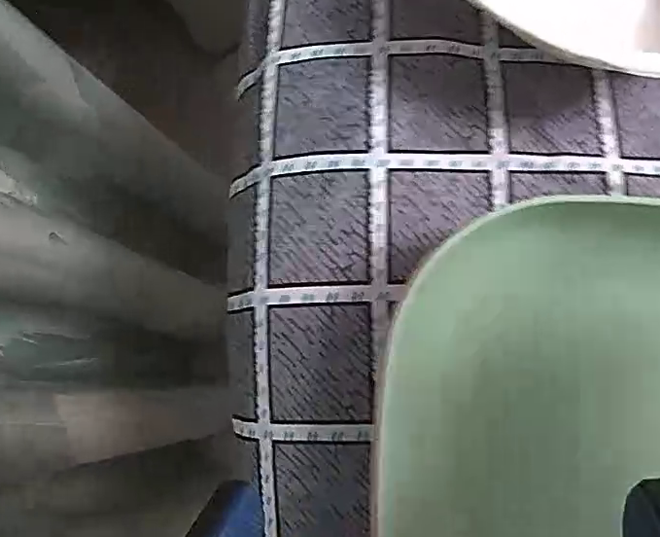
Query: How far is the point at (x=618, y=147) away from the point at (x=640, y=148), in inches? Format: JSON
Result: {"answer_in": 0.3}
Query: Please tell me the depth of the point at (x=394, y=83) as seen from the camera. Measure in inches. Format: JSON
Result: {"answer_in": 9.2}
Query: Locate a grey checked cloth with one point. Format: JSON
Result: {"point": [553, 138]}
